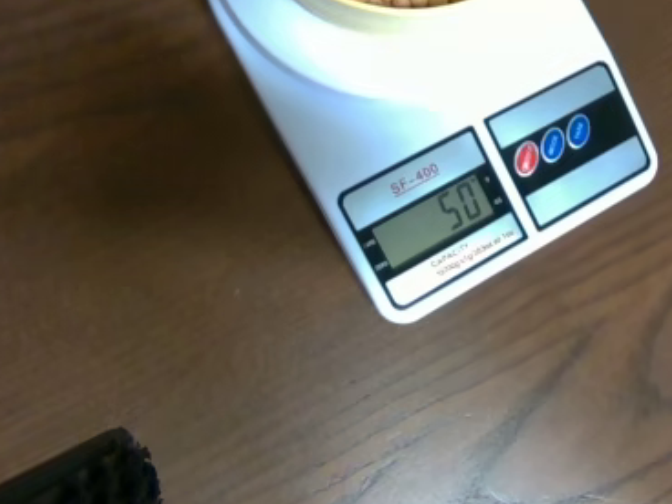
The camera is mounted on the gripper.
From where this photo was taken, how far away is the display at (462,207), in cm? That's 25.0 cm.
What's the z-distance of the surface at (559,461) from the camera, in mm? 258 mm, roughly.
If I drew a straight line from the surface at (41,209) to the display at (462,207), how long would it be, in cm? Just about 17.3 cm.
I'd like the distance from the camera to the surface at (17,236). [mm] About 262 mm from the camera.
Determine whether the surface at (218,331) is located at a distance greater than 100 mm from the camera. Yes
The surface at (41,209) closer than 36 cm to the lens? Yes
